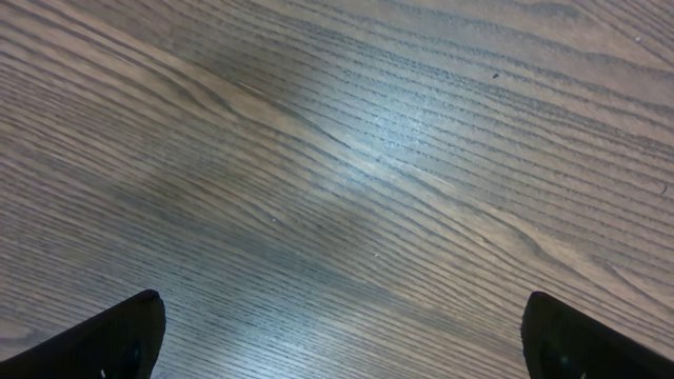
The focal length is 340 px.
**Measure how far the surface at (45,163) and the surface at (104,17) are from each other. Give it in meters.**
0.078 m

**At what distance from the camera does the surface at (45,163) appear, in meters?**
0.169 m

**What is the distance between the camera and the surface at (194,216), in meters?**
0.181 m

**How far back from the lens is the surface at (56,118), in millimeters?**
166 mm

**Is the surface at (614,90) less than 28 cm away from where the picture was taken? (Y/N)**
Y

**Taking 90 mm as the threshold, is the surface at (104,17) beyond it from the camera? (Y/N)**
Y

